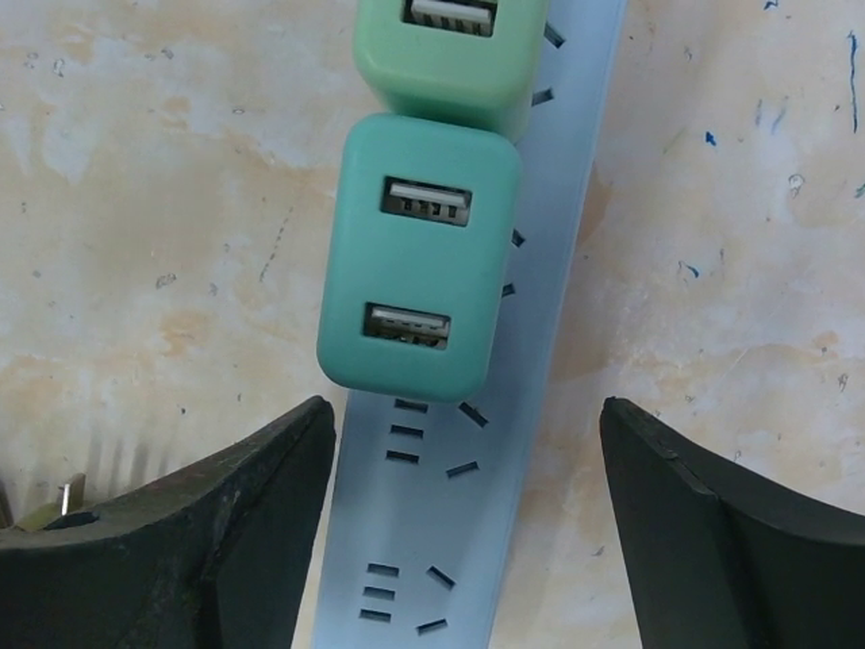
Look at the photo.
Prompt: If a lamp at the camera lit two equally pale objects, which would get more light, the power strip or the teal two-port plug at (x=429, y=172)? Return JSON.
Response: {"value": "the teal two-port plug"}

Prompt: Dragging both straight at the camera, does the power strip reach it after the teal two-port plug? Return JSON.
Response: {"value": "yes"}

